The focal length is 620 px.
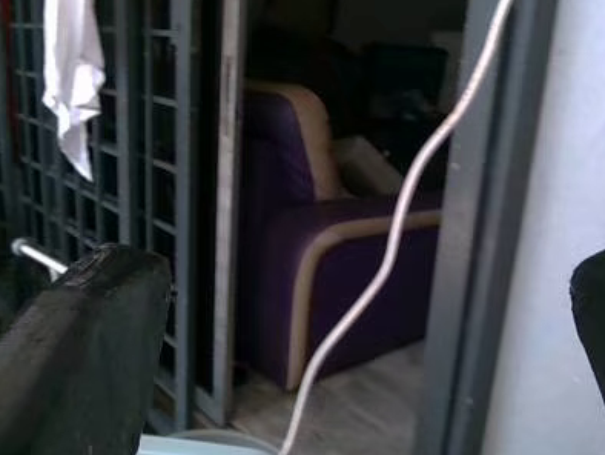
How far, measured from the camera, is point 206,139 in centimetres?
138.7

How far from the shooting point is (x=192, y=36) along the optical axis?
127.9 cm

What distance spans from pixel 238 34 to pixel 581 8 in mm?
766

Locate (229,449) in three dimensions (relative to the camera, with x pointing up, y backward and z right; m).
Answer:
(-0.198, -0.561, -0.065)

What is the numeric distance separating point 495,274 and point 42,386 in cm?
75.4

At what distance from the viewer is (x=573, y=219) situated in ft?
2.421

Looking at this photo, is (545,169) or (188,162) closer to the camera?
(545,169)

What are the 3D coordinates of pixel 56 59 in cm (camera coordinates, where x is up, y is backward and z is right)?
(36.4, -137.1, -53.2)

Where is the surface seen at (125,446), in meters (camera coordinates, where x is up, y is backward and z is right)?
(-0.029, -0.083, -0.023)

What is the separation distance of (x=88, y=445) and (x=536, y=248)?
30.37 inches

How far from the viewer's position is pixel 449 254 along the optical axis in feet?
2.599

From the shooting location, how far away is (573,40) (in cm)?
69.9

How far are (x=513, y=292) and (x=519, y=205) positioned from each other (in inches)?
4.64

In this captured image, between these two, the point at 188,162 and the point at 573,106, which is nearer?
the point at 573,106

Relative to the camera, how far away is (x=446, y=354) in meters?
0.823

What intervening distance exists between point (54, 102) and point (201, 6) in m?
0.439

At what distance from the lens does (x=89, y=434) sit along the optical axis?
71 mm

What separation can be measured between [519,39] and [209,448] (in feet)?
1.784

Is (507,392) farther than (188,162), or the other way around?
(188,162)

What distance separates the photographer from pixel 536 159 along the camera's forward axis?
0.748 metres

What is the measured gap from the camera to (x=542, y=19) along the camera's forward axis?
2.283ft
